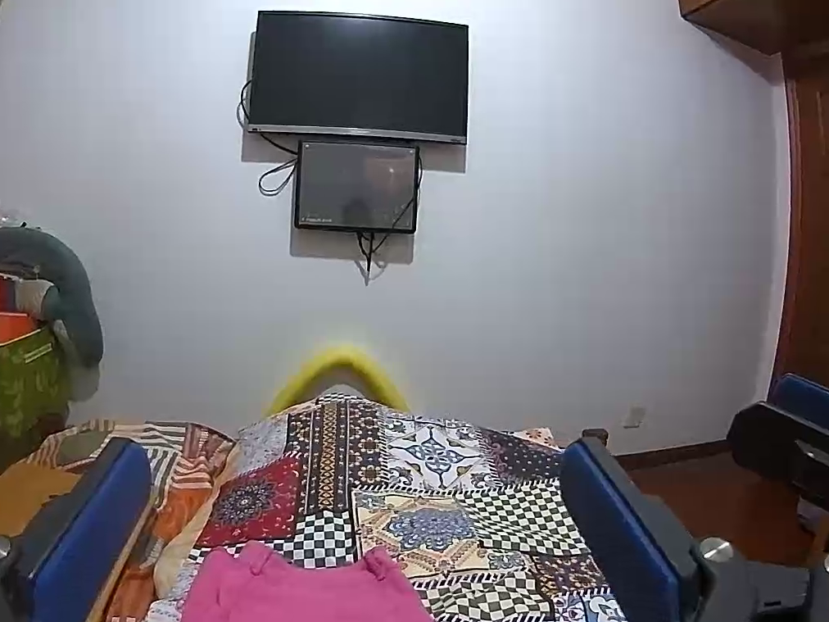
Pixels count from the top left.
Input: Not the length, the width: how wide is the smaller screen (centimetres)? Don't use digits.
Output: thirty-nine centimetres
Input: Which one is more distant from the lens: the smaller screen or the pink pants?
Output: the smaller screen
Input: Length of the straight line joining the television near (356, 75) and the pink pants near (300, 612) (centimetres)? Don't use digits.
Output: one hundred fifty-two centimetres
